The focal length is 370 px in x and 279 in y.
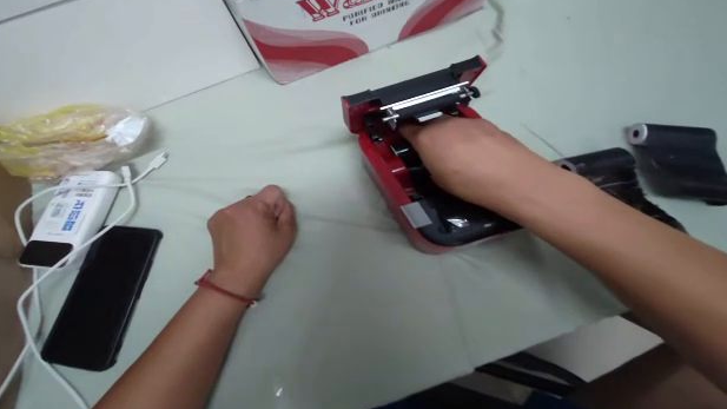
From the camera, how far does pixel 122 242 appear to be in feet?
1.39

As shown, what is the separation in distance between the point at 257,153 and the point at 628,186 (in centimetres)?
39.3

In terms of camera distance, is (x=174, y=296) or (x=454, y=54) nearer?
(x=174, y=296)

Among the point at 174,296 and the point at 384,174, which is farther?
the point at 174,296

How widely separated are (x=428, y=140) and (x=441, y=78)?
2.70 inches

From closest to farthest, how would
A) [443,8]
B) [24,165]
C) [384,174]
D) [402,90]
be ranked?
1. [402,90]
2. [384,174]
3. [24,165]
4. [443,8]

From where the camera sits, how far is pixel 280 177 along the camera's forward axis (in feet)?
1.44

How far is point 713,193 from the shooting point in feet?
1.25

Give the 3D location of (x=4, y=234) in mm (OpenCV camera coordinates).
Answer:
(-414, 52, 400)

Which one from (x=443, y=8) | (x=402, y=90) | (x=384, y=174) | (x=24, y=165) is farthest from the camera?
(x=443, y=8)

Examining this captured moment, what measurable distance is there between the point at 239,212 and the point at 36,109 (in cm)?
32.4

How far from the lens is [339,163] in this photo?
44.2cm

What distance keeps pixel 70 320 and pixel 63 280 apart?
0.219 feet

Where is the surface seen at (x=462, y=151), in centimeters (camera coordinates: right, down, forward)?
(7.1, -5.1, 27.9)

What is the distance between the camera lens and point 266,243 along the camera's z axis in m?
0.36

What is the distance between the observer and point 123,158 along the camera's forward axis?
1.410ft

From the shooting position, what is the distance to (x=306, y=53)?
1.401ft

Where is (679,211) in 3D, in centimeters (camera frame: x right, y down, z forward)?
(29.0, 0.2, 40.9)

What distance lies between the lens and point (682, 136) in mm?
403

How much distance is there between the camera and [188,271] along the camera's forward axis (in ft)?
1.40

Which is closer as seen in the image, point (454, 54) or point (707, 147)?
point (707, 147)

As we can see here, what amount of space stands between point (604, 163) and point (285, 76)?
14.95 inches

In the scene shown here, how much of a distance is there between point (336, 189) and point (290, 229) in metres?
0.08
